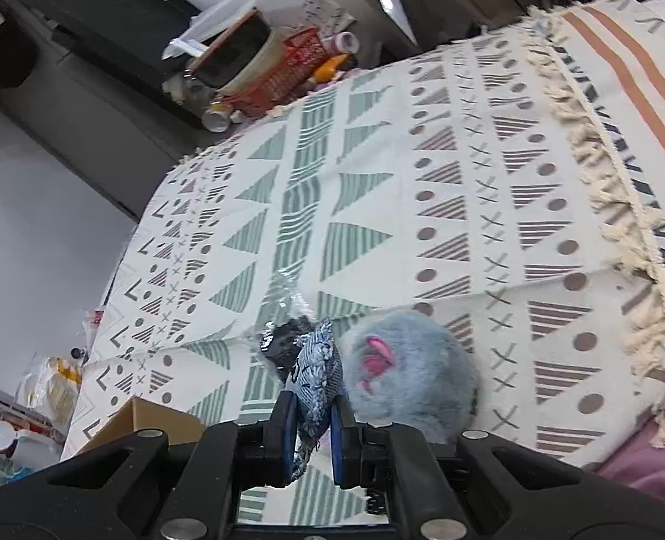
Prompt: From the camera's point of view, how much farther is the surface at x=408, y=32 than the small blue patterned soft toy at x=317, y=374?
Response: Roughly 69 cm.

Prompt: For my depth test, please say which of the grey round plush at x=409, y=374 and the surface at x=439, y=220 is the farther object.
Response: The surface at x=439, y=220.

Prompt: What's the length of the vector from the small blue patterned soft toy at x=317, y=374 to the grey round plush at x=409, y=374?
Response: Roughly 14 cm.

Prompt: Which is farther away in this picture, the patterned blanket at x=421, y=214 or the surface at x=553, y=290?
Response: The patterned blanket at x=421, y=214.

Prompt: What depth does the camera see the surface at x=101, y=336 at?
Response: Roughly 65 cm.

Prompt: From the camera, how far is the surface at x=137, y=98?
Response: Roughly 82 cm.

Prompt: Tell me how far into the scene the surface at x=50, y=247 sits, measured from the camera.
Response: Roughly 141 cm.

Prompt: How far do you reckon the surface at x=439, y=220 is from the patterned blanket at x=421, y=214?
Response: Roughly 2 cm.

